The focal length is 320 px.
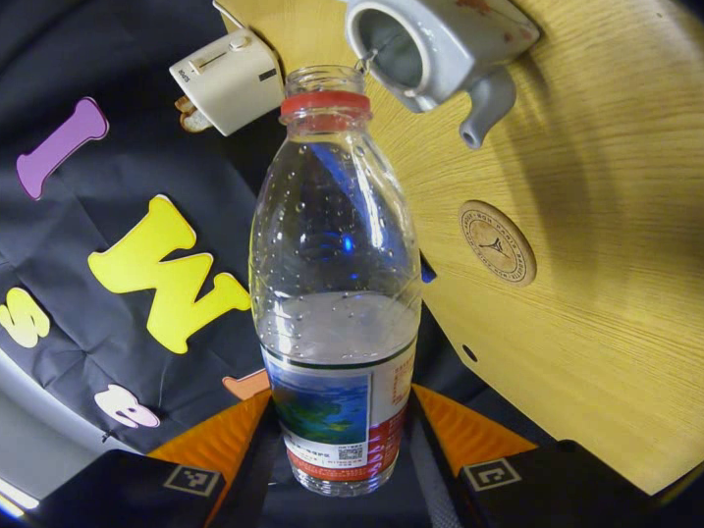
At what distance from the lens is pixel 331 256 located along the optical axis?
9.0 cm

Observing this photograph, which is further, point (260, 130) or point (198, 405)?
point (198, 405)

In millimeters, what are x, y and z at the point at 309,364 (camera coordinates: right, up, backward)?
(-13, -37, -94)

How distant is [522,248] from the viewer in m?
0.256

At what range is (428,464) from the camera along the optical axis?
0.275 feet

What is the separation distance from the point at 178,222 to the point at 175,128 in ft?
0.767

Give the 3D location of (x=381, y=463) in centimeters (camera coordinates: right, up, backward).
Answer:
(1.4, -10.2, -11.2)

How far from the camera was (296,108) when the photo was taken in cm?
9.1

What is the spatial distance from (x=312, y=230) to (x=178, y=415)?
0.948m

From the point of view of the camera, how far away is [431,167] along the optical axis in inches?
12.35

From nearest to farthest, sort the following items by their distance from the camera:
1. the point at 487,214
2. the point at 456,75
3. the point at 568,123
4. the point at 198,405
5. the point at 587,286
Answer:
1. the point at 456,75
2. the point at 568,123
3. the point at 587,286
4. the point at 487,214
5. the point at 198,405

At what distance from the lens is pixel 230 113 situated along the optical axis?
1.328 ft

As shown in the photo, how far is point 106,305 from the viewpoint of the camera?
0.599 m

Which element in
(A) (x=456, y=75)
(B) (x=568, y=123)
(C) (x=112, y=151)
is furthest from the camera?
(C) (x=112, y=151)

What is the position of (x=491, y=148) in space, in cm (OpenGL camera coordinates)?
(10.9, 10.1, -20.9)

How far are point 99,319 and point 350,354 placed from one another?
2.771ft

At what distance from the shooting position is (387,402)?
104mm

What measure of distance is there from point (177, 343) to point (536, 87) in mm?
804

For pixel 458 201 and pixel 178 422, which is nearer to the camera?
pixel 458 201

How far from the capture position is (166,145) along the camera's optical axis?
1.718 ft

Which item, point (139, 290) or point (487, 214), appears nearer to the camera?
point (487, 214)

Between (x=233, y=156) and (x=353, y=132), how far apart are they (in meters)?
0.556

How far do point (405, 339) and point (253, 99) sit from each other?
1.523 feet
